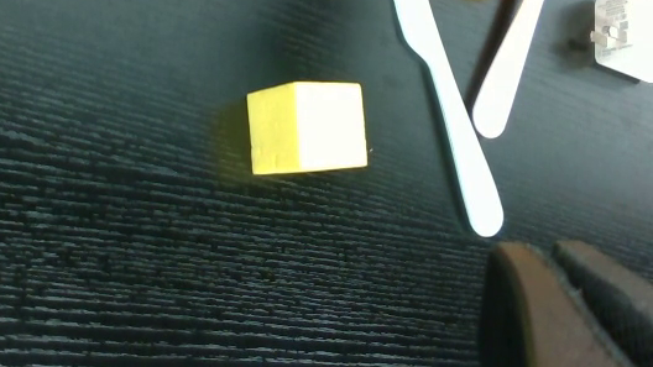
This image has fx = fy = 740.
How much is the width of the yellow cube located at (304,124)? Tell me briefly.
Answer:
I'd estimate 5 centimetres.
If I'm looking through this camera, how far away is the yellow cube located at (304,124)? Tell me briefly.
Answer:
Approximately 31 centimetres.
